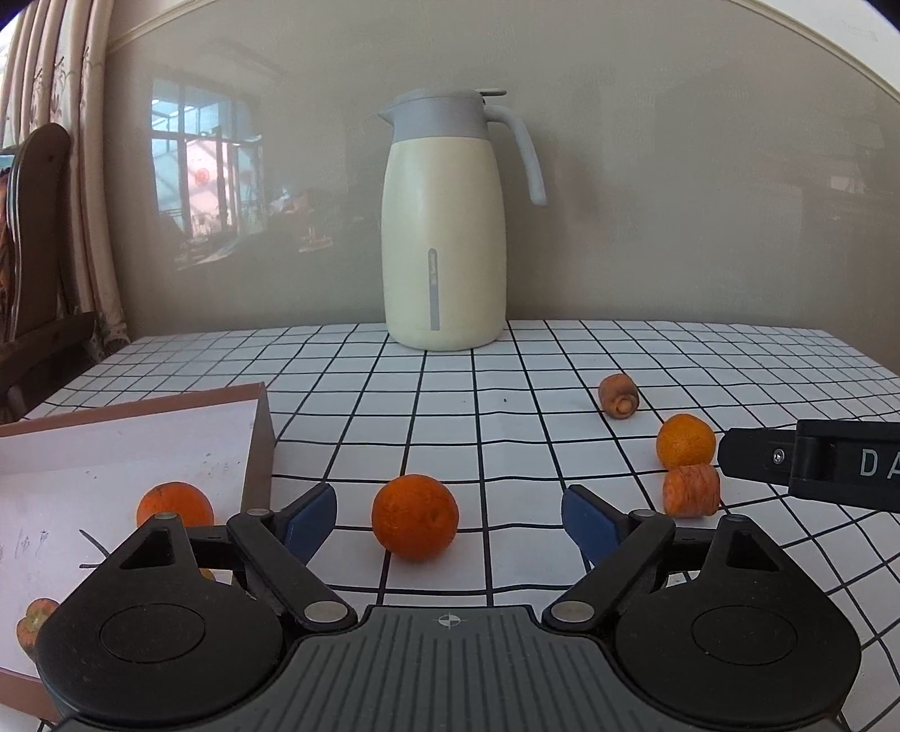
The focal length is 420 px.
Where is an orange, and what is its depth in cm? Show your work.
Pixel: (415, 524)
Opposite edges: (371, 518), (459, 518)
Size in the image = 459 - 371 = 88 px
Actual size ~ 3.9 cm
Distance from the camera = focal length * actual size / size in the image = 420 * 3.9 / 88 = 18.6 cm
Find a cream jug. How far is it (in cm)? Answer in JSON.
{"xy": [445, 226], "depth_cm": 37.6}
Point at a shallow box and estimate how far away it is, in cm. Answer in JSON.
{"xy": [169, 440], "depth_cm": 24.3}
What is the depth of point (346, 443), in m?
0.279
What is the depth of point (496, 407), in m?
0.321
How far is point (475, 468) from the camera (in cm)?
25.3
